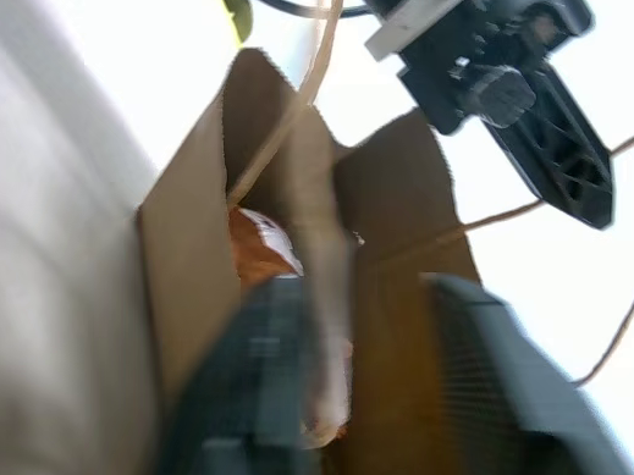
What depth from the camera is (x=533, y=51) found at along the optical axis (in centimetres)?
15.7

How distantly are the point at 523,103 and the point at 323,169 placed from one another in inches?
4.55

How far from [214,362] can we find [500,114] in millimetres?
130

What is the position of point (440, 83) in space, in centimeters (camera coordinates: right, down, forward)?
(4.5, -5.6, 17.4)

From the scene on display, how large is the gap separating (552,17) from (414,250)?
4.58 inches

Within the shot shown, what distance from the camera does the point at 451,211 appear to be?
216mm

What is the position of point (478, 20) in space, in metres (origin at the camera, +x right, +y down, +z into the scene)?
(0.054, -0.072, 0.159)

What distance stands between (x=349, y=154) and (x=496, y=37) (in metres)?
0.105

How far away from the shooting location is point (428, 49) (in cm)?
16.8

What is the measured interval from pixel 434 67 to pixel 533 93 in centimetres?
3.6

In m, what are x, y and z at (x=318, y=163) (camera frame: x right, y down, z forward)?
(0.000, -0.038, 0.247)

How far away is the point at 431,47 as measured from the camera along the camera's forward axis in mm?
167

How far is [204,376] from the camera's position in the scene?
0.214 ft

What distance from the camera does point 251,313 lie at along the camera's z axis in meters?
0.077

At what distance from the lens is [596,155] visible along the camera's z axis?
0.159m

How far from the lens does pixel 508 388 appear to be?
6.4cm

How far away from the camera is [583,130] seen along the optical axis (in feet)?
0.524
